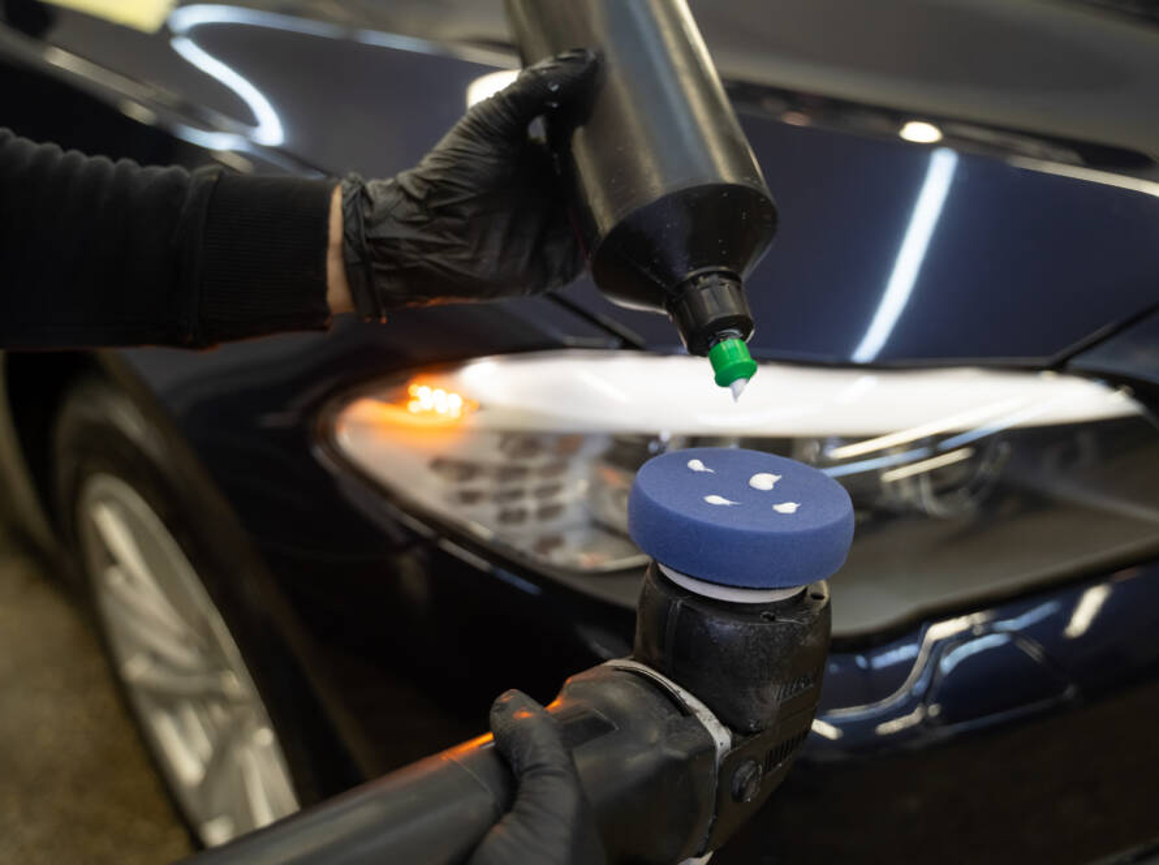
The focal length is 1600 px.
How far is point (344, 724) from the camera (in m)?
0.80
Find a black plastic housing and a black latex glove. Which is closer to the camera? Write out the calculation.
Black plastic housing: pixel (736, 650), depth ≈ 56.0 cm
Black latex glove: pixel (470, 207), depth ≈ 74.5 cm
Depths: 56.0 < 74.5
Closer: black plastic housing
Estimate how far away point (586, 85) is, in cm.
66.3
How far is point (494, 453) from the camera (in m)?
0.77
